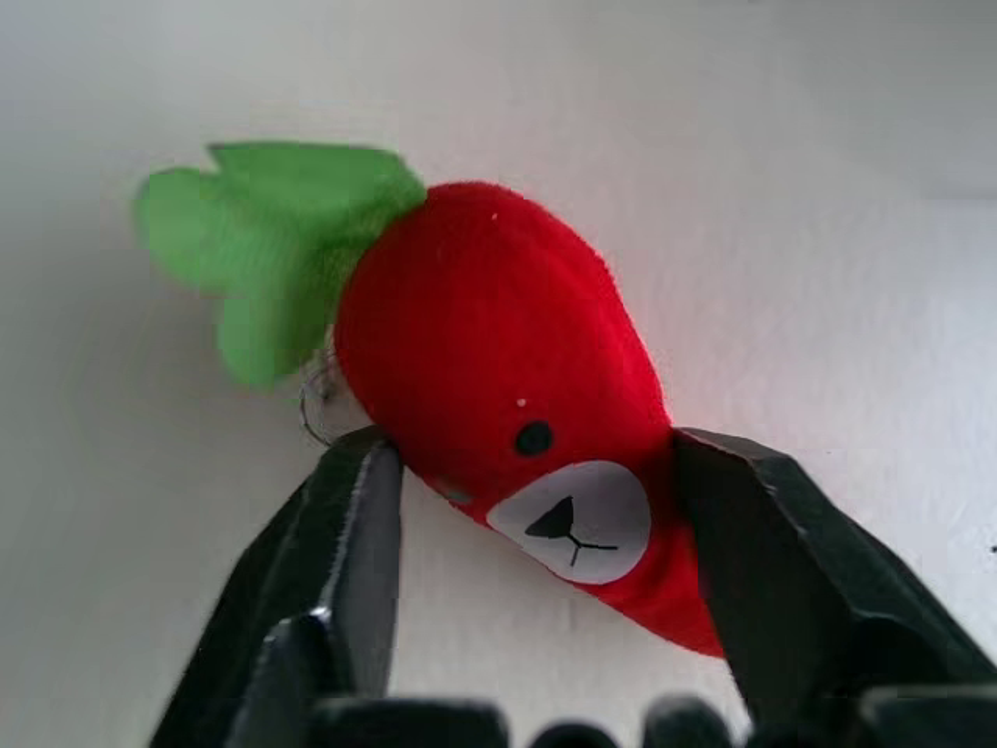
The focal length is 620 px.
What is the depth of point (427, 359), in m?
0.086
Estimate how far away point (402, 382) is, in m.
0.088
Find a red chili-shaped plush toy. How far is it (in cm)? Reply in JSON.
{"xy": [486, 342], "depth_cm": 8.4}
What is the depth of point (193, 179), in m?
0.088
